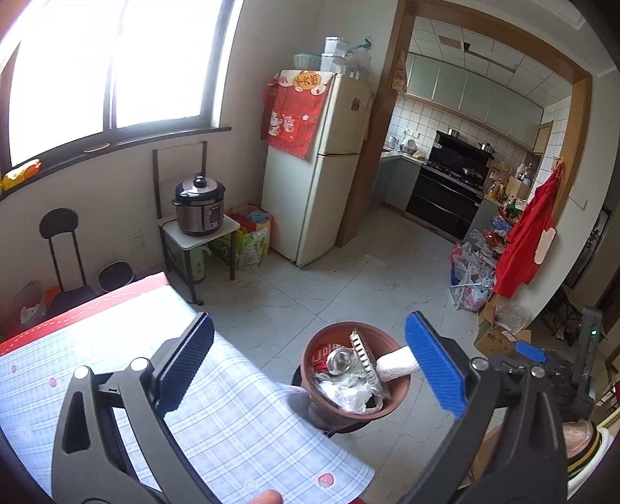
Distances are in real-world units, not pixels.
Distance (the spot at pixel x=312, y=351, the spot at pixel x=294, y=306):
100.9 centimetres
depth of the brown tub located at x=399, y=392:
45.5 centimetres
the worktop located at x=233, y=407/the spot at pixel x=372, y=92 farther from lens:
the spot at pixel x=372, y=92
nearer item, the spot at pixel x=293, y=204 vs the spot at pixel x=161, y=99:
the spot at pixel x=161, y=99
foreground pick, the spot at pixel x=351, y=110 vs the spot at pixel x=312, y=351:
the spot at pixel x=312, y=351
the spot at pixel x=230, y=432 depth (from camera):
28.6 centimetres
